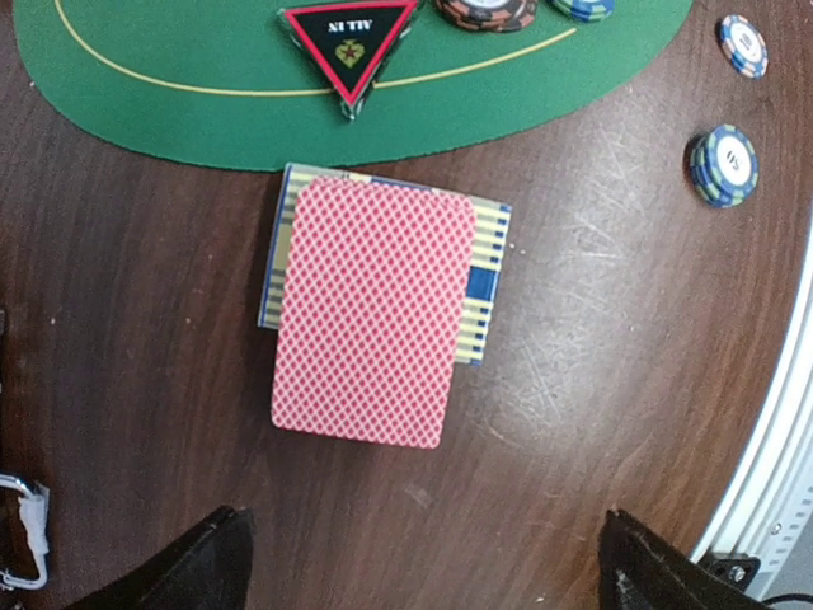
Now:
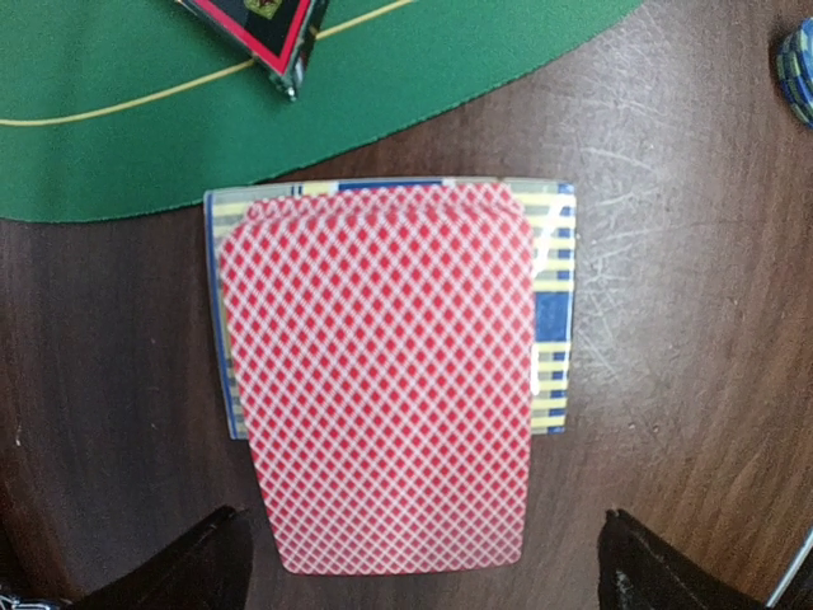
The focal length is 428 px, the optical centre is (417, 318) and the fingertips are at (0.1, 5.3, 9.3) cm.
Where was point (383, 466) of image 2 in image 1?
[355, 354]
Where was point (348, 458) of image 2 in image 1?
[335, 344]
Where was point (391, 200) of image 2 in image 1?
[401, 192]
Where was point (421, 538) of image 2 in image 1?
[367, 415]
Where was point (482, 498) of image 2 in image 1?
[412, 392]
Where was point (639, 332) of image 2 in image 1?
[546, 322]
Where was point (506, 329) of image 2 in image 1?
[444, 281]
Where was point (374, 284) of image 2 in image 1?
[377, 238]
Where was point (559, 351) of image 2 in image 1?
[484, 307]
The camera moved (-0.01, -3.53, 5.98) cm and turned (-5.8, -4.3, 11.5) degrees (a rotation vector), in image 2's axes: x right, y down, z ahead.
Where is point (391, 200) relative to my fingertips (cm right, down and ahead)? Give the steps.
Same point in image 1: (401, 192)
Lens distortion: small
Corrected for the turn = (401, 192) rotated by (5.8, 4.3, -11.5) degrees = (403, 147)
Parallax in y = 147 − 200 = -53 px
Pixels from centre = 147 − 318 = -171 px
Depth = (focal length × move down − pixels from centre × move ahead) ÷ parallax = (428 × (-3.53) − (-171) × 5.98) ÷ (-53) = (-1510.84 − (-1022.58)) ÷ (-53) = -488.26 ÷ (-53) = 9.2 cm
Right of the camera = (x − centre x) × depth ÷ focal length = (391 − 417) × 9.2 ÷ 428 = -0.6 cm
Down from the camera = (y − centre y) × depth ÷ focal length = (200 − 318) × 9.2 ÷ 428 = -2.5 cm
Offset = (right, down, depth) − fingertips = (-0.6, -2.5, 9.2) − (0.1, 5.3, 9.3) = (-0.7, -7.8, -0.1) cm
Between the fingers? no
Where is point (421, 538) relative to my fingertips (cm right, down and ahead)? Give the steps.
Same point in image 1: (367, 415)
Lens distortion: too large to triangulate
Depth by eye ≈ 9.7 cm
Right of the camera ≈ 0.1 cm
Down from the camera ≈ 5.4 cm
Offset = (right, down, depth) − fingertips = (0.1, 5.4, 9.7) − (0.1, 5.3, 9.3) = (0.0, 0.1, 0.4) cm
Between the fingers? yes
